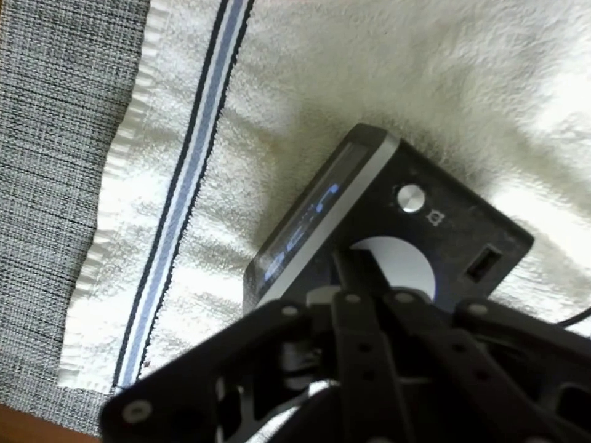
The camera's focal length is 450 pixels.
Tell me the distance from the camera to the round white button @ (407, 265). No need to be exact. 7 inches.
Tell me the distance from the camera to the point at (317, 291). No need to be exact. 7 inches.
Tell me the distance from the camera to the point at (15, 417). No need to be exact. 11 inches.
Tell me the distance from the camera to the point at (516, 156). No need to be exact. 9 inches.
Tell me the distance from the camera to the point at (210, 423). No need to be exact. 3 inches.
